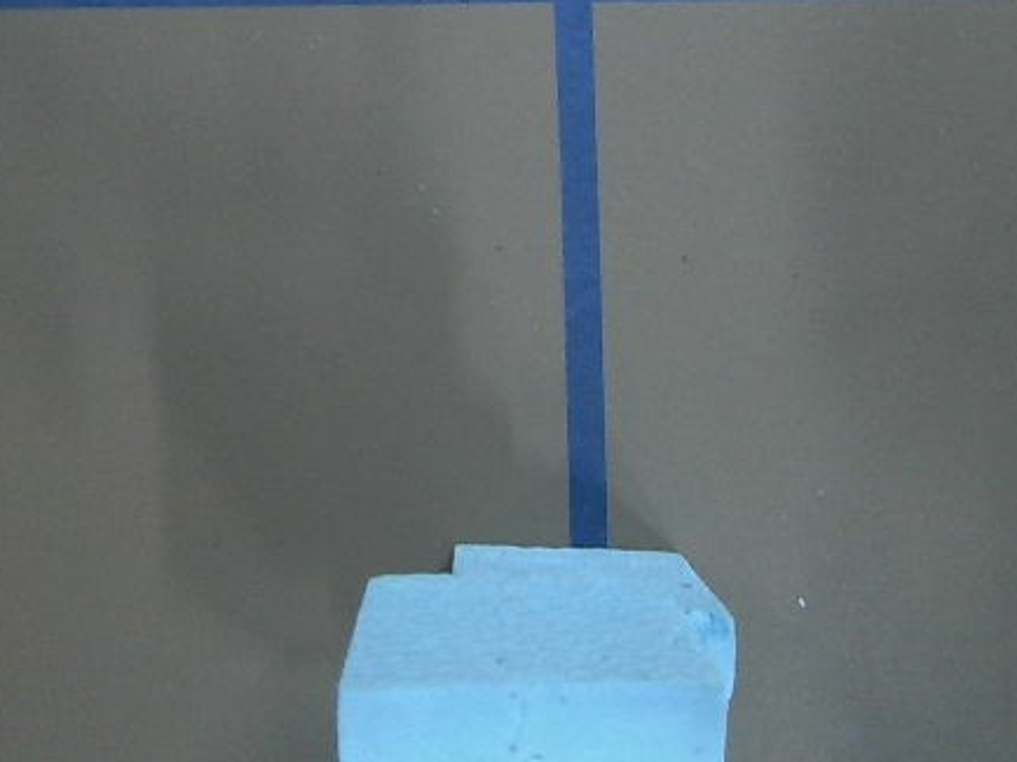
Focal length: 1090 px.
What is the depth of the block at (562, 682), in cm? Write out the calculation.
True span ≈ 6.4 cm
Endpoints: (340, 682), (732, 682)
Span in pixels = 732 − 340 = 392 px
Distance = focal length × true span ÷ span in pixels = 1090 × 6.4 ÷ 392 = 17.8 cm
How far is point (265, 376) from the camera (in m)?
0.279
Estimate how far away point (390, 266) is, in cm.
28.2
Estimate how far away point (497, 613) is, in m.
0.203
